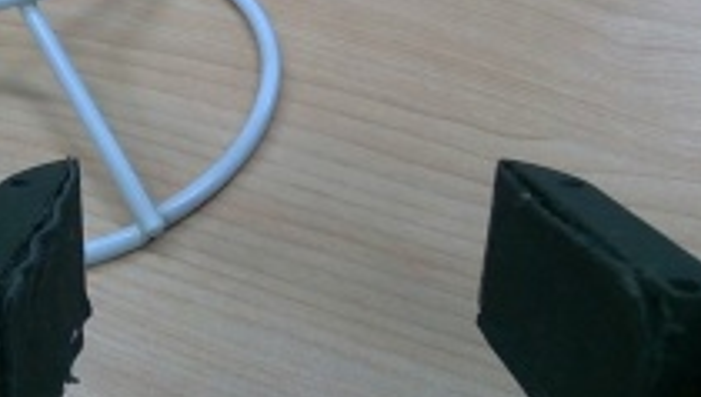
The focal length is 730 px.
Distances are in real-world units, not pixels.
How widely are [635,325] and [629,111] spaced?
0.474 feet

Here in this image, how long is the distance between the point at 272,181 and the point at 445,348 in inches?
2.26

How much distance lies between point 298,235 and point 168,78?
0.065 meters

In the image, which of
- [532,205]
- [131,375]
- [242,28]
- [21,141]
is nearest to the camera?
[532,205]

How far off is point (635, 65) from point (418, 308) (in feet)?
0.346

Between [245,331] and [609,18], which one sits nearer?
[245,331]

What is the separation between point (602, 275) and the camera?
82mm

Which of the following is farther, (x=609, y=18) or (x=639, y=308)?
(x=609, y=18)

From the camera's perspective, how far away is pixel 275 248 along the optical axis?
0.561 ft

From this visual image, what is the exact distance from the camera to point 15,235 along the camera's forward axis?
74mm

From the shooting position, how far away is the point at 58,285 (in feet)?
0.272

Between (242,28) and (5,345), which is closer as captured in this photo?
(5,345)

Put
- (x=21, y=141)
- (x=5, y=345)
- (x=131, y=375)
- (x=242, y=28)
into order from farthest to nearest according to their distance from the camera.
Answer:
(x=242, y=28)
(x=21, y=141)
(x=131, y=375)
(x=5, y=345)

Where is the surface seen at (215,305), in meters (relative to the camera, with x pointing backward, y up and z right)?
(-0.161, -0.024, -0.031)

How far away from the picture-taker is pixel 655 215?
0.188 m

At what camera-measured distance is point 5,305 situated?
65mm

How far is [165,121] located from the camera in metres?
0.192

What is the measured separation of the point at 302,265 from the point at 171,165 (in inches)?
1.75

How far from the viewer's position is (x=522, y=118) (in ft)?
0.668

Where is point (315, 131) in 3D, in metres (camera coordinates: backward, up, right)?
(-0.194, 0.018, -0.010)

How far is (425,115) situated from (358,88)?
0.065 ft

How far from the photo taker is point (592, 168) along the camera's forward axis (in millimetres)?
195

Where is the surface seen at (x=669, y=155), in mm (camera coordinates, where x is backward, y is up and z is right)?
(-201, 11, 79)
